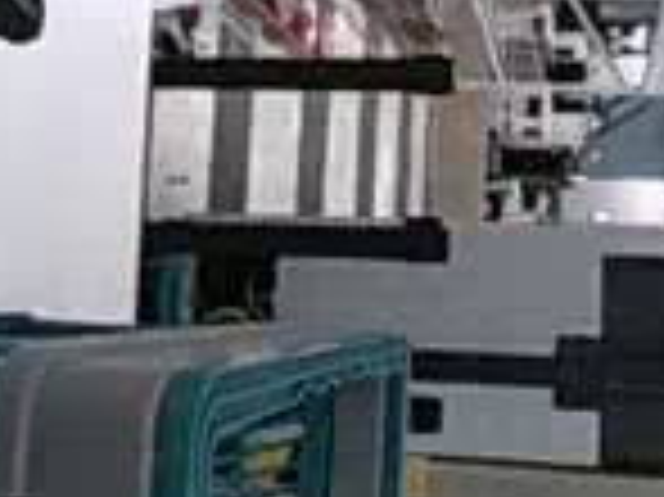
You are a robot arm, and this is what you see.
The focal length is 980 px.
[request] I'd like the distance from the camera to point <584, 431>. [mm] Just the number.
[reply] 2178
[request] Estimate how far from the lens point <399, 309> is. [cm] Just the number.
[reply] 234.2
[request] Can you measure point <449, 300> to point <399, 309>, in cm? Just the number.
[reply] 12.3
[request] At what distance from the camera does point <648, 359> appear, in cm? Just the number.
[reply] 140.0
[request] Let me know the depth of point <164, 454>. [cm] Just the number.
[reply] 25.5
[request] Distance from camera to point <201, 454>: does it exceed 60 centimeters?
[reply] No.
